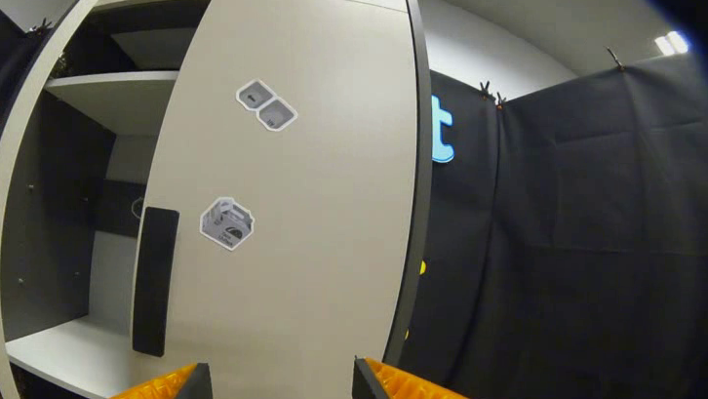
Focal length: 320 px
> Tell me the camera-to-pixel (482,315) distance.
0.938 metres
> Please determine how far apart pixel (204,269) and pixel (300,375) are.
0.140 metres
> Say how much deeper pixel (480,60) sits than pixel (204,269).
1.034 metres
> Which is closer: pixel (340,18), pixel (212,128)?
pixel (212,128)
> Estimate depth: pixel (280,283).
0.242 metres
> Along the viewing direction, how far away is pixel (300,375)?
0.235 metres
